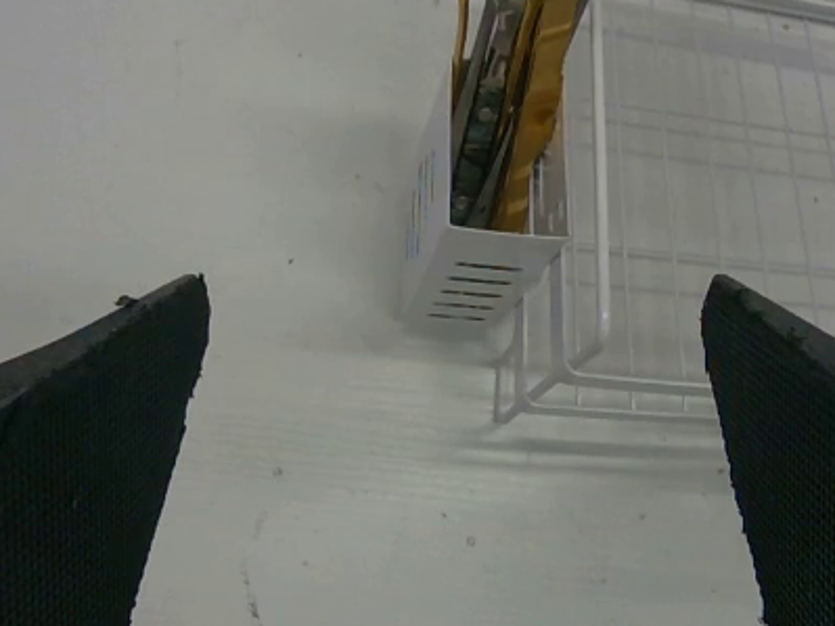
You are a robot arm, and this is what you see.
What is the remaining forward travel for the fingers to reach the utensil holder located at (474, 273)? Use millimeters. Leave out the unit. 127
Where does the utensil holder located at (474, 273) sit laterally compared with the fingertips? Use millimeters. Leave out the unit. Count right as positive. +2
